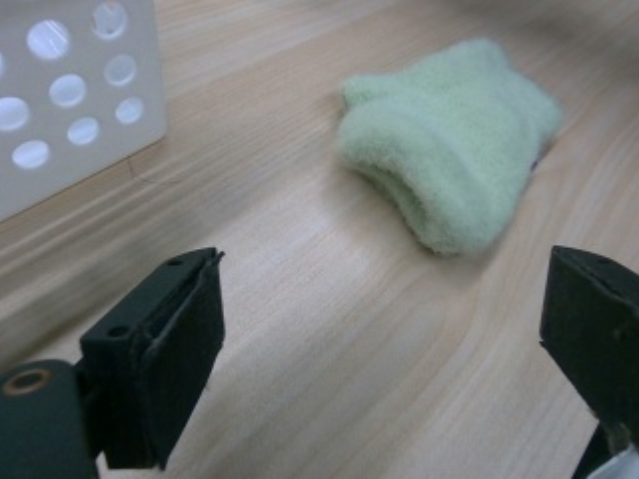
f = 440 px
Query: Camera distance of the plain green sock @ (450,134) (m)? Round it. Tell me briefly.
Result: 0.16 meters or so.
Query: Is the surface at (144,116) further away from the camera than the surface at (300,52)? Write 1 for yes and 0 for no.
Result: 0
Query: Please report the distance between the lens and the surface at (368,354). Measure in m. Round it. Tell me briefly.
Result: 0.13 meters from the camera.
